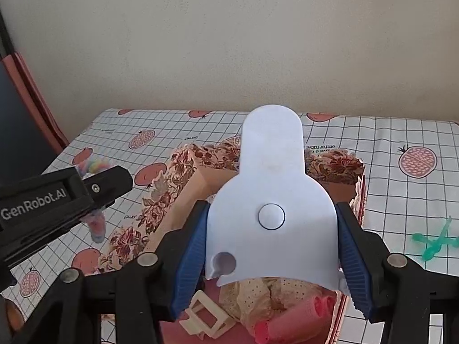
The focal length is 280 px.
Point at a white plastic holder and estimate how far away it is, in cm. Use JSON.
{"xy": [272, 219], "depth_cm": 10.5}
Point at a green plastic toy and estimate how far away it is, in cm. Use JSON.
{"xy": [435, 245], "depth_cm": 27.4}
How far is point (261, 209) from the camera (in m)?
0.11
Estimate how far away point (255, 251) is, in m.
0.10
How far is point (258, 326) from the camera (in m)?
0.22
